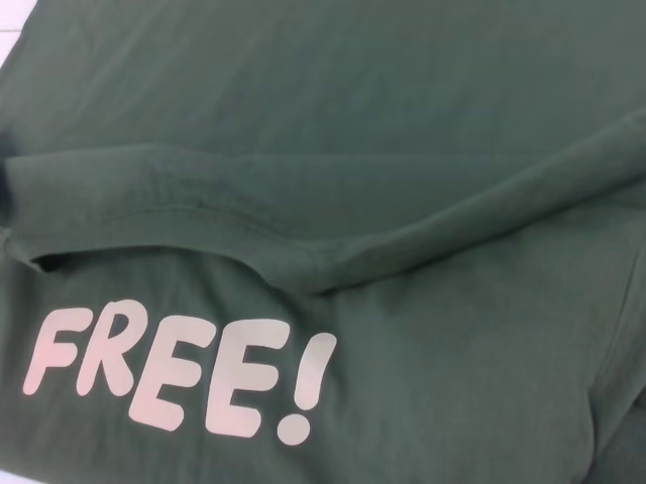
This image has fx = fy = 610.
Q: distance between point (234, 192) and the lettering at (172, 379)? Best guess: 0.104 m.
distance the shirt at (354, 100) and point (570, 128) Approximately 0.115 m.
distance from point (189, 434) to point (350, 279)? Just about 0.100 m.
